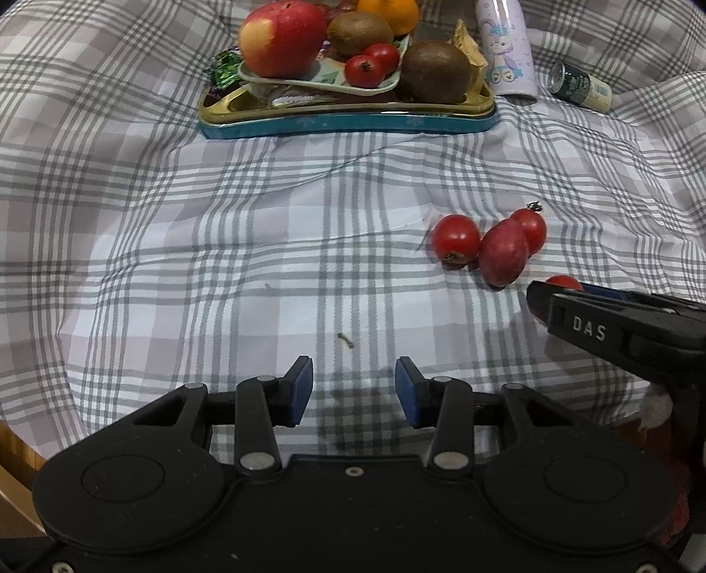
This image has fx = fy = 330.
How far into the scene is pixel (182, 434), counting from the camera in mm? Leave out the unit.

64

How far is pixel (381, 406) from where the picture was taken in mm? Leave out the unit.

188

quick check: pixel (604, 327) or pixel (432, 191) closer to cam?

pixel (604, 327)

Is it the case that pixel (422, 206) is closer to the camera than pixel (187, 527)? Yes or no?

no

What's the as-the-crow-flies distance from pixel (381, 406) to pixel (187, 527) in mm? Leave out the unit.

159

Distance, pixel (422, 206) to pixel (182, 434) in mm? Leave out the unit.

227

How far is pixel (287, 199) from me, looking through this camera in mm? Leave out the unit.

237

